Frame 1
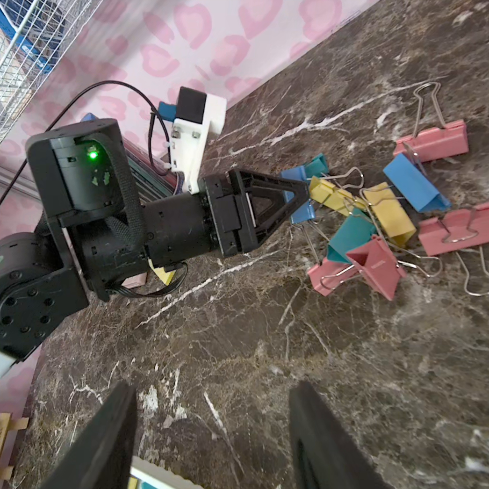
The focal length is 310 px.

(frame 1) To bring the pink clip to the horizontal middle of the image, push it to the left.
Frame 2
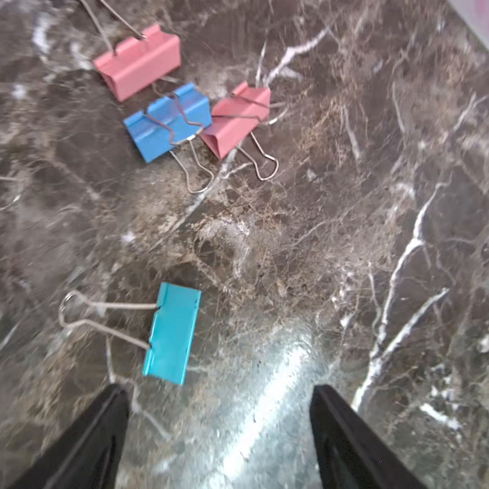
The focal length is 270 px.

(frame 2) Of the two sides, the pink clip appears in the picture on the left.
